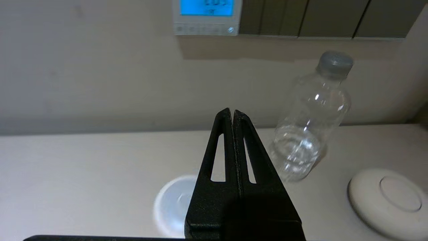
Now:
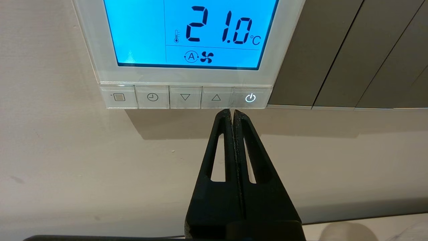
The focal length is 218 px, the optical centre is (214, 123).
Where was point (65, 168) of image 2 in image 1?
[145, 78]
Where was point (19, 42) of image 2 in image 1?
[144, 9]
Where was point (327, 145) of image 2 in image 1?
[279, 66]
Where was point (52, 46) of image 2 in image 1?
[155, 11]
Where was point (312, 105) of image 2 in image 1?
[258, 34]
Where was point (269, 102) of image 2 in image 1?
[239, 32]
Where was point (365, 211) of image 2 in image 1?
hidden
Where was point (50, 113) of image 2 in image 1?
[147, 43]
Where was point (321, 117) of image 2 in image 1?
[270, 46]
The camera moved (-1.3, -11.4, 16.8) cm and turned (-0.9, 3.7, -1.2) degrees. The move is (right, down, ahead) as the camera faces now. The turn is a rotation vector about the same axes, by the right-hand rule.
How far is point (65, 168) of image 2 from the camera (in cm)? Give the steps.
Match in image 1: (145, 78)
Lens distortion: small
Corrected for the turn = (145, 78) rotated by (0.9, -3.7, 1.2) degrees = (130, 72)
Disparity in y = 72 − 168 = -96 px
Pixels from centre = 72 − 123 = -51 px
Depth = (focal length × move down − pixels from centre × move ahead) / disparity = (218 × (-11.4) − (-51) × 16.8) / (-96) = (-2485.2 − (-856.8)) / (-96) = -1628.4 / (-96) = 17.0 cm
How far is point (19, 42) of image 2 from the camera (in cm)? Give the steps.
Match in image 1: (144, 9)
Lens distortion: small
Corrected for the turn = (144, 9) rotated by (0.9, -3.7, 1.2) degrees = (130, 0)
Disparity in x = 130 − 19 = 111 px
Pixels from centre = 130 − 214 = -84 px
Depth = (focal length × move right − pixels from centre × move ahead) / disparity = (218 × (-1.3) − (-84) × 16.8) / 111 = (-283.4 − (-1411.2)) / 111 = 1127.8 / 111 = 10.2 cm
